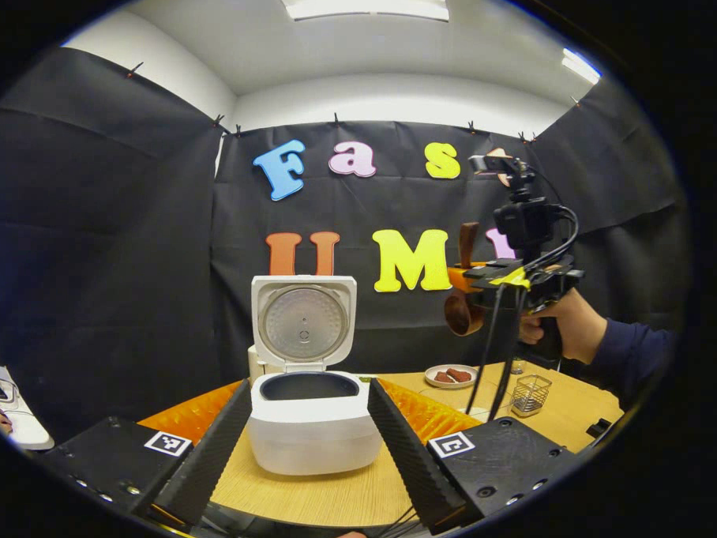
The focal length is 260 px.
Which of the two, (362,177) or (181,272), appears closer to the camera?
(181,272)

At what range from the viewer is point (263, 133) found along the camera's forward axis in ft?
3.54

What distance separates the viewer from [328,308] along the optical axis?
1.760 ft

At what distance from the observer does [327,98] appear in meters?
1.58

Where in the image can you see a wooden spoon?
[460, 303]

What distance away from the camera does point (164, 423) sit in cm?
6.2

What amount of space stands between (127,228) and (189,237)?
279 millimetres

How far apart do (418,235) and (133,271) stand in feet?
3.59

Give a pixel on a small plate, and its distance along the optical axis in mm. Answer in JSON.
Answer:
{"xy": [451, 376], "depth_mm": 762}

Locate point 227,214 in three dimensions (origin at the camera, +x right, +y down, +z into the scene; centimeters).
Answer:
(-56.8, -28.0, 98.0)

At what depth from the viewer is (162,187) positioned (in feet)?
2.23

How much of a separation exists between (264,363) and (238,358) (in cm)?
40.1

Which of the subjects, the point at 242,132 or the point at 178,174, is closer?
the point at 178,174

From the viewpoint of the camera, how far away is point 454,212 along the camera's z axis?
1049 mm

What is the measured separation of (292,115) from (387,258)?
1.51 metres

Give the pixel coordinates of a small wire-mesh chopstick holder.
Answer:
[531, 393]

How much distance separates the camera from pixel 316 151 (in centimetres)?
108.4

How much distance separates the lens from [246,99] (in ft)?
5.14

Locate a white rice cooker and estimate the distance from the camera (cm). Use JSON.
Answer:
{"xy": [313, 427], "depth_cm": 25.6}

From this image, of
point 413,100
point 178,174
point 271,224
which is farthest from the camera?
point 413,100

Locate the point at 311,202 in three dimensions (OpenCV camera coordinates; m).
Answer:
(-0.199, -0.332, 1.055)

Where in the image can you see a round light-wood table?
(321, 498)
